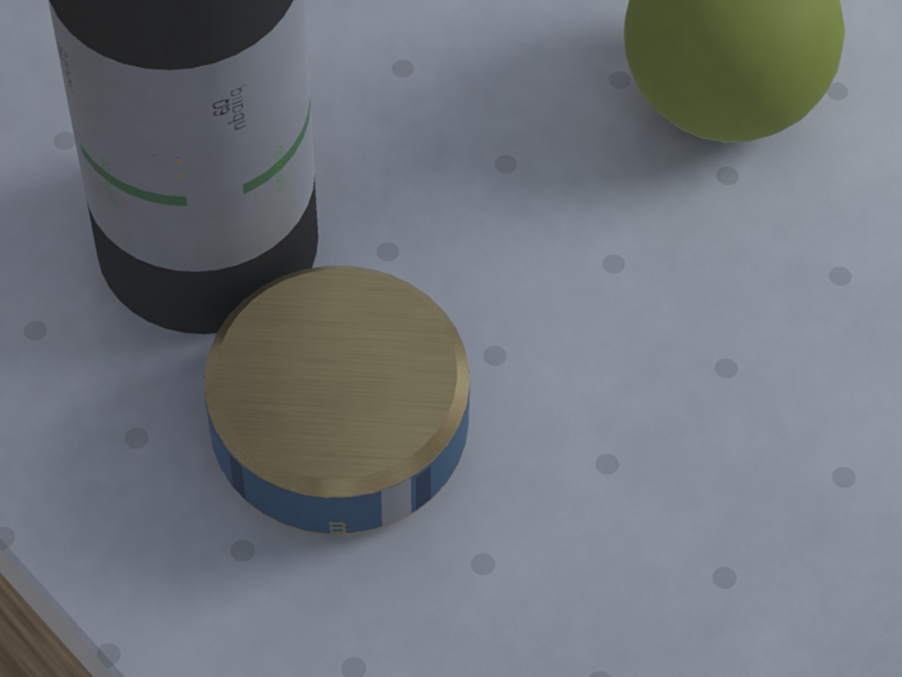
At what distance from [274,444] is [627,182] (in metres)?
0.173

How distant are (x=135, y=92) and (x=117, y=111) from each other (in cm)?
1.5

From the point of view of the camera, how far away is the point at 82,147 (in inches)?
33.91

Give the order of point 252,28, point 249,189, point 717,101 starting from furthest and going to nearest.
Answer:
point 717,101
point 249,189
point 252,28

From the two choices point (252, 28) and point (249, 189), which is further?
point (249, 189)

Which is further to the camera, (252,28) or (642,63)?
(642,63)

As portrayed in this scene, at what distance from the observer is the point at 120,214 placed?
2.866ft

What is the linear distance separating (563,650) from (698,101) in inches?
7.57

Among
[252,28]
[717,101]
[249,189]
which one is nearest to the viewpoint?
[252,28]

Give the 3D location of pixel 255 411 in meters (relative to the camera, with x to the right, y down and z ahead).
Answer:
(-0.062, 0.023, 0.869)

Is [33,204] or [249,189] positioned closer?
[249,189]

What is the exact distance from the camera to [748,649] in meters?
0.868

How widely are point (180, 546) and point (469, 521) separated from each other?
9.3cm

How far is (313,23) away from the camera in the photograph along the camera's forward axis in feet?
3.249

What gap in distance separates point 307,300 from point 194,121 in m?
0.094

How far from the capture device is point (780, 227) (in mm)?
948

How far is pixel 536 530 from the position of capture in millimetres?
888

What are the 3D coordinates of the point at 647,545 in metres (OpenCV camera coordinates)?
(0.063, 0.066, 0.886)

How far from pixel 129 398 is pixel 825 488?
0.757 feet

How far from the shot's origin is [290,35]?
81.7 cm

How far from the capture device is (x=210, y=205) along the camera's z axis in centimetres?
85.8

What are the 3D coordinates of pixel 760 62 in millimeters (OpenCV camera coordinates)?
(103, -92, 912)

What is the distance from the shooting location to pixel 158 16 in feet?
2.535
